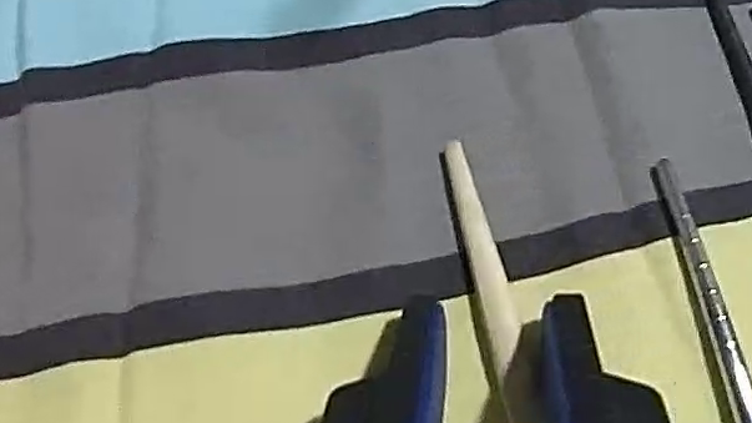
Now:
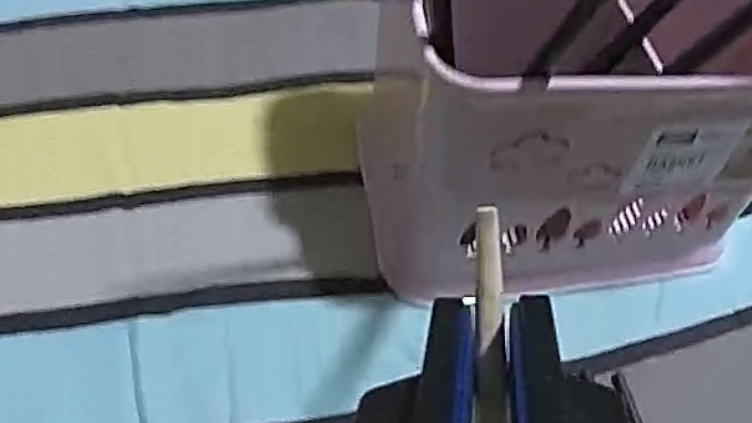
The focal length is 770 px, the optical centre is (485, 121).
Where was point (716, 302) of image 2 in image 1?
out of view
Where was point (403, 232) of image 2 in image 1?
out of view
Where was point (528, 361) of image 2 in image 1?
on the gripper
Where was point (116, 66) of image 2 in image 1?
out of view
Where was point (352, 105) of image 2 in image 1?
out of view
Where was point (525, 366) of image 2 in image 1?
on the gripper
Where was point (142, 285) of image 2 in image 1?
out of view
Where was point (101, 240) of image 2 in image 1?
out of view
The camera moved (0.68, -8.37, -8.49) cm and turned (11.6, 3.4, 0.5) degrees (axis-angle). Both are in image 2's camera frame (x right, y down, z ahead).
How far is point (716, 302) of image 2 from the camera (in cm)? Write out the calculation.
In image 1: out of view, so can't triangulate
Estimated depth ≈ 29.5 cm
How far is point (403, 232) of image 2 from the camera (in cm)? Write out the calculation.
In image 1: out of view, so can't triangulate
Estimated depth ≈ 25.9 cm
